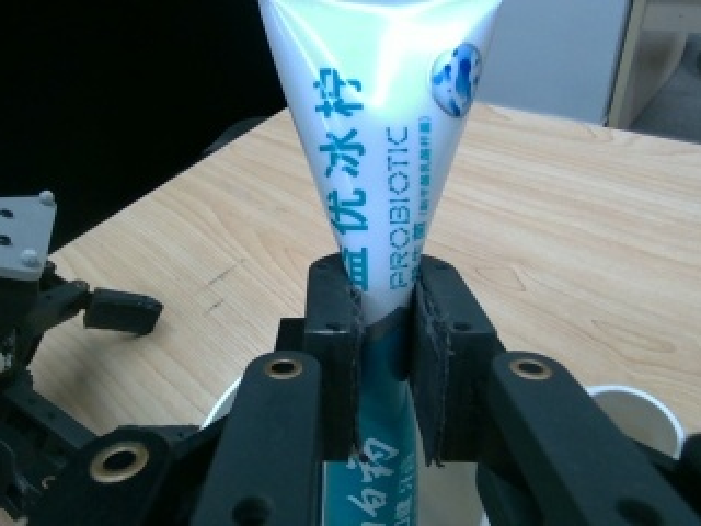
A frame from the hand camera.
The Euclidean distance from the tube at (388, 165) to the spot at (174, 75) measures 143.6 cm.
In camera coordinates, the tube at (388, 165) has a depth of 8.4 cm.
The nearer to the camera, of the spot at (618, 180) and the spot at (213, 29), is the spot at (618, 180).
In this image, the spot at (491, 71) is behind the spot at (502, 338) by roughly 114.1 cm.
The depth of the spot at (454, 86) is 8.1 cm.
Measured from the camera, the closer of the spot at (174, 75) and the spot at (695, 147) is the spot at (695, 147).
